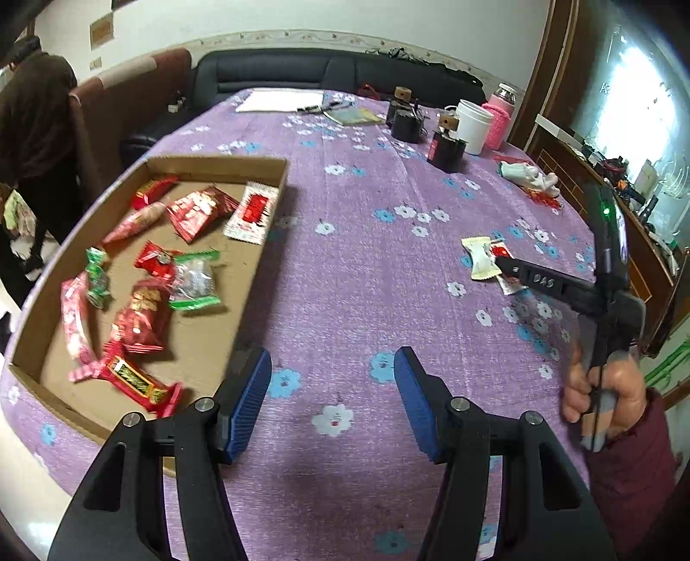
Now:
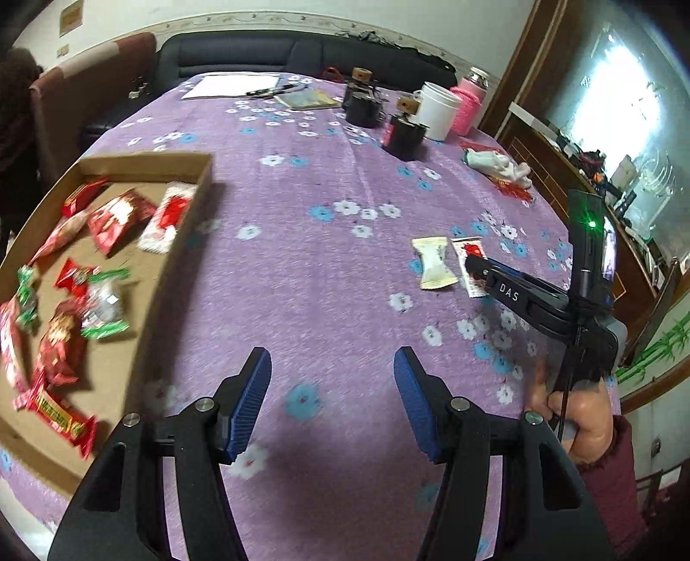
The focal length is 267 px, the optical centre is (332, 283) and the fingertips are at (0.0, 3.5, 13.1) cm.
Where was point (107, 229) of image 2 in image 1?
[190, 218]
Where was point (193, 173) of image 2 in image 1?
[270, 176]
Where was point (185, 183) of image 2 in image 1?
[262, 184]
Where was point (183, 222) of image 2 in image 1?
[270, 215]
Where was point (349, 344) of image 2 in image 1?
[418, 321]
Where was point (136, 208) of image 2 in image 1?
[218, 202]
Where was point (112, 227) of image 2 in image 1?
[195, 217]
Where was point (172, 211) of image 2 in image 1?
[254, 207]
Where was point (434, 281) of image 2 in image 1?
[482, 272]
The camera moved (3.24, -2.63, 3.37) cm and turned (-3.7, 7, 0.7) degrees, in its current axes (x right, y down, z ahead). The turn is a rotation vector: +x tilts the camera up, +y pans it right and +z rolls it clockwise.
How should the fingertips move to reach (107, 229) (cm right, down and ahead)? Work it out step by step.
Same point in image 1: (190, 218)
Lens distortion: too large to triangulate
Depth by eye ~ 16.5 cm
Right of the camera ~ -19.4 cm
Down from the camera ~ -4.6 cm
From the fingertips = (right, down, depth) - fingertips = (-19.4, -4.6, 16.5) - (0.0, 3.5, 13.1) = (-19.4, -8.1, 3.4) cm
Between the fingers? no
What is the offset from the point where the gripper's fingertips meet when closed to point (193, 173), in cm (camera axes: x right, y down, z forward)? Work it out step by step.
Same point in image 1: (270, 176)
Lens distortion: too large to triangulate
Depth by eye ~ 22.4 cm
Right of the camera ~ -13.8 cm
Down from the camera ~ -11.0 cm
From the fingertips = (right, down, depth) - fingertips = (-13.8, -11.0, 22.4) - (0.0, 3.5, 13.1) = (-13.8, -14.5, 9.3) cm
Between the fingers? no
